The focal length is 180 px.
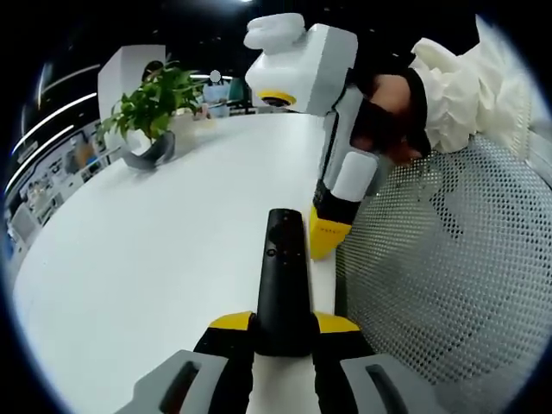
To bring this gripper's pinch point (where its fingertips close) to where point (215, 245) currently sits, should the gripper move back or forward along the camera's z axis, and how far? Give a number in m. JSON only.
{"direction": "forward", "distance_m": 0.058}

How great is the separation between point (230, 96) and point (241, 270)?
1.656 metres

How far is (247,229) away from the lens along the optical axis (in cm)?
20.2

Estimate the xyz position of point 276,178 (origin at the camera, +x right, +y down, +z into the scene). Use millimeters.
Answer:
(-14, -70, 297)

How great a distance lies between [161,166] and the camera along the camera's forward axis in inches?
15.72

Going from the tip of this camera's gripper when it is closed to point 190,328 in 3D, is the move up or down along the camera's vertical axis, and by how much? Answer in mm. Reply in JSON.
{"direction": "down", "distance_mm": 33}

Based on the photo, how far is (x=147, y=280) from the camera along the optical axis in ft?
0.463

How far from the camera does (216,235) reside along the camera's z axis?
194mm

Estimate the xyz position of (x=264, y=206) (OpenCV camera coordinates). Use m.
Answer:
(-0.027, -0.019, 0.236)

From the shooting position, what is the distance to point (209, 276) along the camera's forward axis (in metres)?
0.152

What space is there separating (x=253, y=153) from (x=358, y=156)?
377 millimetres

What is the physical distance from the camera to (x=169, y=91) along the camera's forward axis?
341mm

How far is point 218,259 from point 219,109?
1493mm

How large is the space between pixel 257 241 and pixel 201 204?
0.117 meters

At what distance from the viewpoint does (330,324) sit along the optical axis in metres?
0.082

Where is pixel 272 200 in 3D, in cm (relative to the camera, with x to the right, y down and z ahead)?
(-1.6, -2.8, 24.6)

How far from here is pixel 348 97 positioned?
0.228ft

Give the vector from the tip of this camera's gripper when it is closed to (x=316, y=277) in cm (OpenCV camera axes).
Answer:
(3.0, -0.2, 2.8)

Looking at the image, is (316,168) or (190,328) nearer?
(190,328)

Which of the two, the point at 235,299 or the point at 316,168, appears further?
the point at 316,168

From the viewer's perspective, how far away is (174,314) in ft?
0.390

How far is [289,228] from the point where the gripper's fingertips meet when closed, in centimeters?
6.1

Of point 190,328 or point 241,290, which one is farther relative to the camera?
point 241,290

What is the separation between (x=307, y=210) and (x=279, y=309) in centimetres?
14.5

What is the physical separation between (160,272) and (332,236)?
167mm

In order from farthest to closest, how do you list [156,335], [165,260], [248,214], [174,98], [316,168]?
[174,98]
[316,168]
[248,214]
[165,260]
[156,335]

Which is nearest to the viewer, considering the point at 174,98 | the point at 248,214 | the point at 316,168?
the point at 248,214
